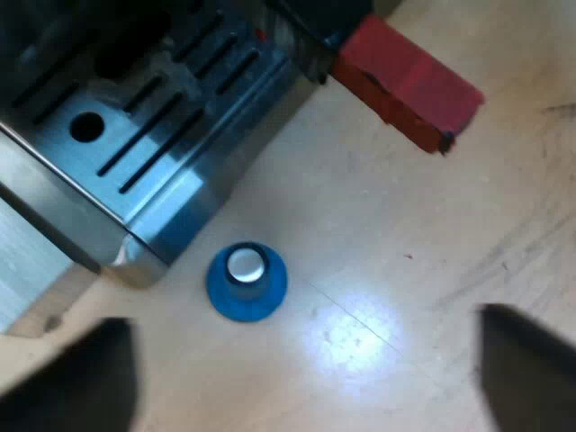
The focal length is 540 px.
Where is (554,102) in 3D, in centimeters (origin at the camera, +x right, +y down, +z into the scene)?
(18.6, -9.2, 39.5)

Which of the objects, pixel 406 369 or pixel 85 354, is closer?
pixel 85 354

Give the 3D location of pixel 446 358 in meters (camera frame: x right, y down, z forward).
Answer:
(0.096, 0.082, 0.347)

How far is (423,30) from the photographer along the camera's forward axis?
401 mm

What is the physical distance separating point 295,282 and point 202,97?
12.8cm

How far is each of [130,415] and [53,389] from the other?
27mm

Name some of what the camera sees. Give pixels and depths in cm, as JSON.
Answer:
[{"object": "drip tray", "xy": [135, 153], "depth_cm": 30.5}, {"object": "table", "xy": [432, 234], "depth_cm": 36.6}]

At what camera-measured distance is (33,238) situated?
0.968ft

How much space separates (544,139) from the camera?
387mm

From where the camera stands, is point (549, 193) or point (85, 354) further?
point (549, 193)

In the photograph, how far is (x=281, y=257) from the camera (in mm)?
344

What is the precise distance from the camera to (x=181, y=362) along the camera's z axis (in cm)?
33.5

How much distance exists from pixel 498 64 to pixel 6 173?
1.089ft

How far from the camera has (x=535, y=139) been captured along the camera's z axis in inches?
15.22

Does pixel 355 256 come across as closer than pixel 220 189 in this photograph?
No

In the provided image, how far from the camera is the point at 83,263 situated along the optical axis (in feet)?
1.020

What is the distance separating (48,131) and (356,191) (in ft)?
0.629

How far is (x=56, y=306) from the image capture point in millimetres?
319
